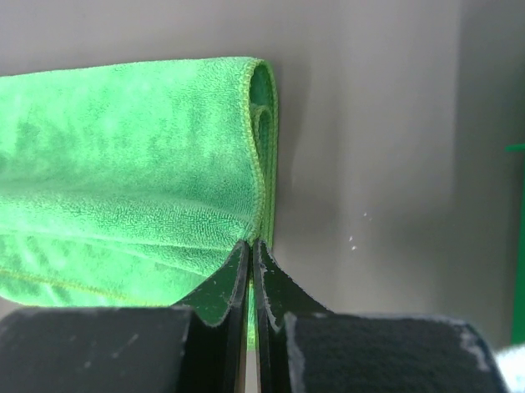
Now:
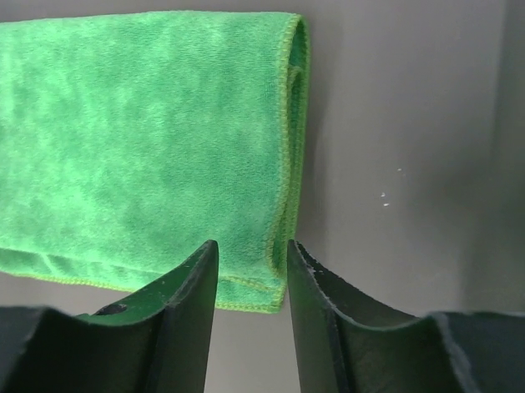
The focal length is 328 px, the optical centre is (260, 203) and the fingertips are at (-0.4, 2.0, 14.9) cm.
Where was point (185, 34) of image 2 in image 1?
[160, 69]
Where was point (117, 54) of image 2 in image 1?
[106, 90]
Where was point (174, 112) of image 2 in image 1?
[155, 139]
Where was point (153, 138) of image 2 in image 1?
[139, 164]
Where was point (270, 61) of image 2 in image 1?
[234, 85]
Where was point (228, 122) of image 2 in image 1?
[202, 145]
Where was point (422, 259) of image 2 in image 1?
[391, 303]
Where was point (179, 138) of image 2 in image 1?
[162, 163]
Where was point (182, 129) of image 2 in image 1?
[164, 154]
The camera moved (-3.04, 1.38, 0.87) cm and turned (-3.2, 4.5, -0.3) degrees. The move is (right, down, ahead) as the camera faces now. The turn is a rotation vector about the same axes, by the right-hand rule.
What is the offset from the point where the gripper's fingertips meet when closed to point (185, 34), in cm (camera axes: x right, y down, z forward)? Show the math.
Same point in image 1: (160, 69)
Lens distortion: small
Without the rotation = (160, 69) rotated by (3.2, -4.5, 0.3) degrees = (129, 42)
Parallax in x = 129 − 185 = -56 px
Pixels from centre = 129 − 260 = -131 px
Depth = (focal length × move right − pixels from centre × move ahead) ÷ parallax = (328 × (-3.04) − (-131) × 0.87) ÷ (-56) = (-997.12 − (-113.97)) ÷ (-56) = -883.15 ÷ (-56) = 15.8 cm
Right of the camera = (x − centre x) × depth ÷ focal length = (185 − 260) × 15.8 ÷ 328 = -3.6 cm
Down from the camera = (y − centre y) × depth ÷ focal length = (34 − 203) × 15.8 ÷ 328 = -8.1 cm
Offset = (right, down, depth) − fingertips = (-3.6, -8.1, 15.8) − (-0.4, 2.0, 14.9) = (-3.2, -10.1, 0.9) cm
Between the fingers? no
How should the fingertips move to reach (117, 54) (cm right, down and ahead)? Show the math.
Same point in image 1: (106, 90)
Lens distortion: small
Without the rotation = (106, 90) rotated by (3.2, -4.5, 0.3) degrees = (70, 63)
Parallax in x = 70 − 117 = -47 px
Pixels from centre = 70 − 260 = -190 px
Depth = (focal length × move right − pixels from centre × move ahead) ÷ parallax = (328 × (-3.04) − (-190) × 0.87) ÷ (-47) = (-997.12 − (-165.3)) ÷ (-47) = -831.82 ÷ (-47) = 17.7 cm
Right of the camera = (x − centre x) × depth ÷ focal length = (117 − 260) × 17.7 ÷ 328 = -7.7 cm
Down from the camera = (y − centre y) × depth ÷ focal length = (54 − 203) × 17.7 ÷ 328 = -8.0 cm
Offset = (right, down, depth) − fingertips = (-7.7, -8.0, 17.7) − (-0.4, 2.0, 14.9) = (-7.3, -10.0, 2.8) cm
Between the fingers? no
